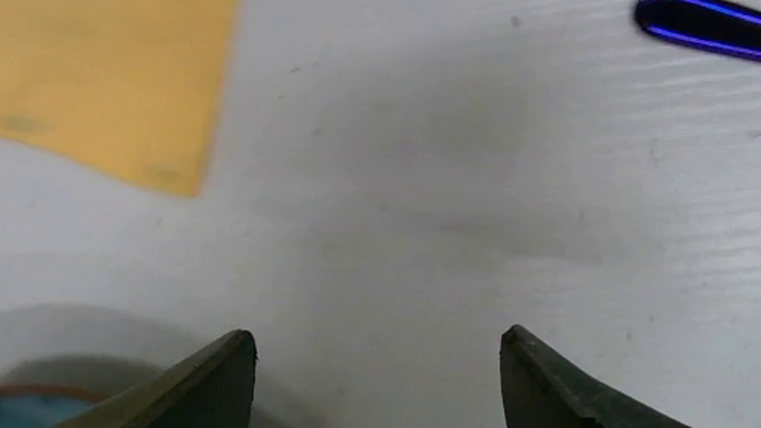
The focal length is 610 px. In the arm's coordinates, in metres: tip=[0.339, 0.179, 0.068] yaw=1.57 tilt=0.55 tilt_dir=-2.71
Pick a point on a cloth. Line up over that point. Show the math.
Cloth: at (69, 16)
Spot straight below the gripper: (411, 282)
Gap right in the picture ≈ -0.097 m
Gap up in the picture ≈ 0.077 m
Picture right, in the arm's axes = (cos(yaw), sin(yaw)) = (cos(1.57), sin(1.57)) = (0.001, 1.000)
Picture up, in the arm's axes = (-sin(yaw), cos(yaw)) = (-1.000, 0.001)
Move = gap right × picture right + gap up × picture up = -0.097 × (0.001, 1.000) + 0.077 × (-1.000, 0.001) = (-0.077, -0.097) m
New position = tip + move = (0.339, 0.179) + (-0.077, -0.097) = (0.262, 0.082) m
Length of the move = √((-0.077)² + (-0.097)²) = 0.124 m
Lined up before moving (within 0.02 m)? 0.124 ≥ 0.02, so no
